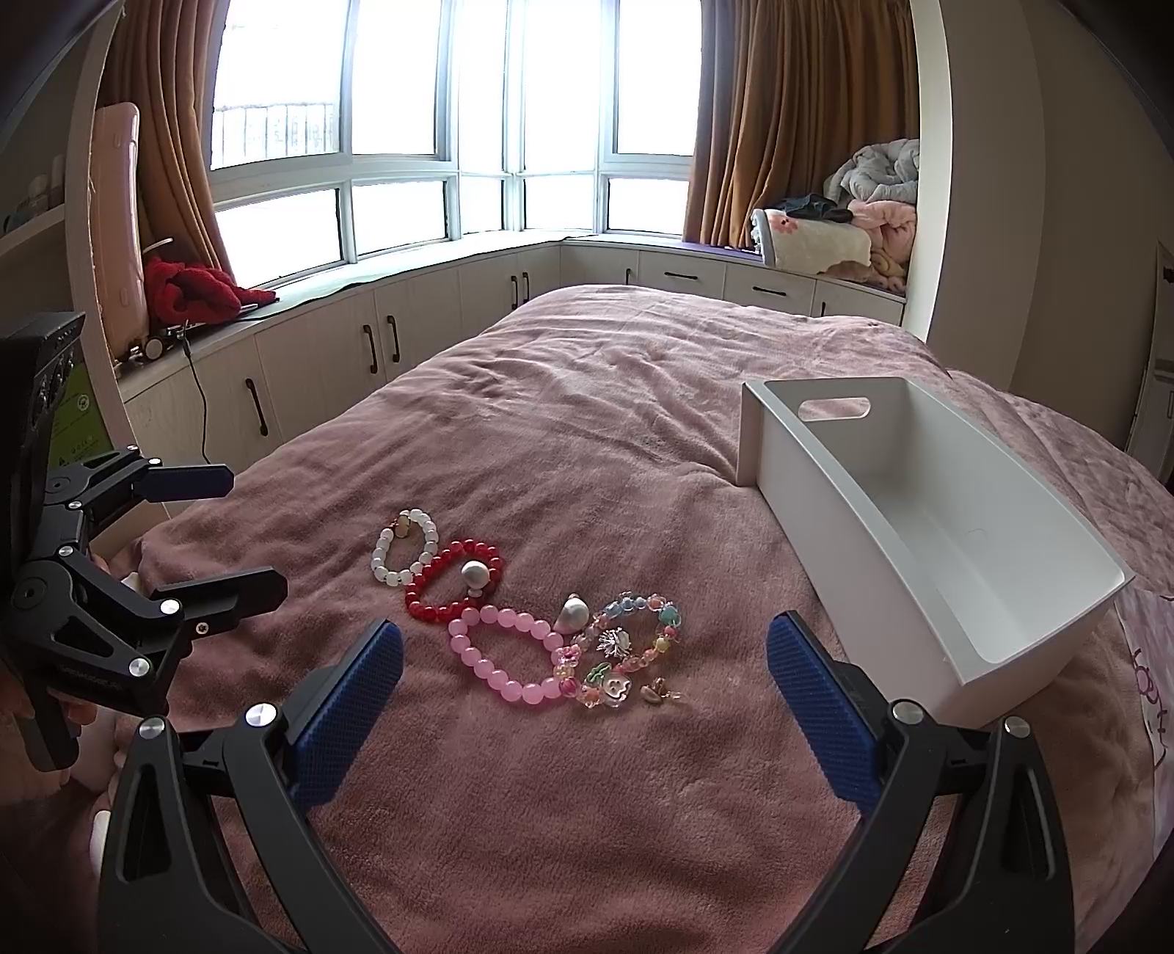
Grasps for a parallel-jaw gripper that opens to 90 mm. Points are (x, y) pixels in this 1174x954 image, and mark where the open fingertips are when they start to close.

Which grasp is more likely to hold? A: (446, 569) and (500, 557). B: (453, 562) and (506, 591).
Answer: B

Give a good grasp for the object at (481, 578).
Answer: [[449, 585], [504, 572]]

